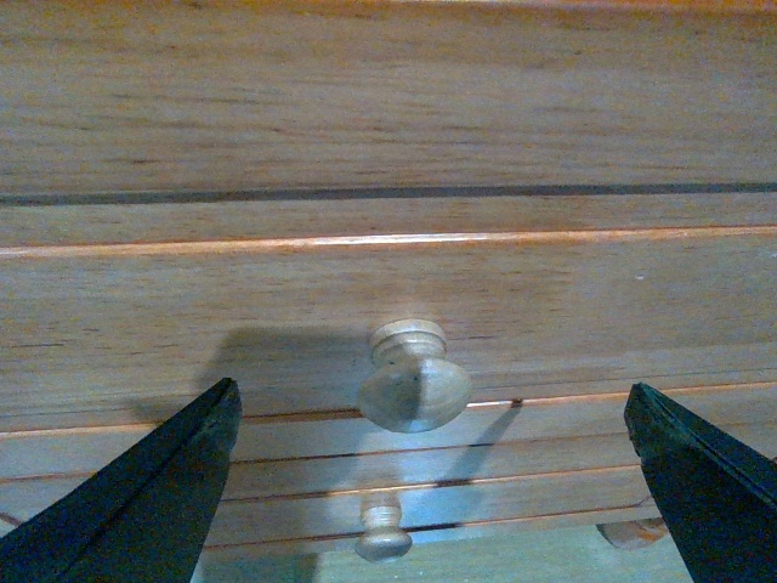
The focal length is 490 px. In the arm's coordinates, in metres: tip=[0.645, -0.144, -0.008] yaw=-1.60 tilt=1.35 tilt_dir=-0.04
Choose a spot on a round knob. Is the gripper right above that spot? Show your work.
Round knob: at (417, 389)
Spot straight below the gripper: (430, 400)
Error right in the picture ~ -0.004 m
Error up in the picture ~ -0.003 m
Picture right, in the arm's axes = (cos(yaw), sin(yaw)) = (cos(-1.60), sin(-1.60)) = (-0.029, -1.000)
Picture up, in the arm's axes = (-sin(yaw), cos(yaw)) = (1.000, -0.029)
Move = error right * picture right + error up * picture up = -0.004 * (-0.029, -1.000) + (-0.003) * (1.000, -0.029) = (-0.003, 0.004) m
New position = tip + move = (0.645, -0.144) + (-0.003, 0.004) = (0.642, -0.140) m
Length of the move = sqrt((-0.003)**2 + 0.004**2) = 0.005 m
Lined up (within 0.02 m)? 0.005 < 0.02, so yes
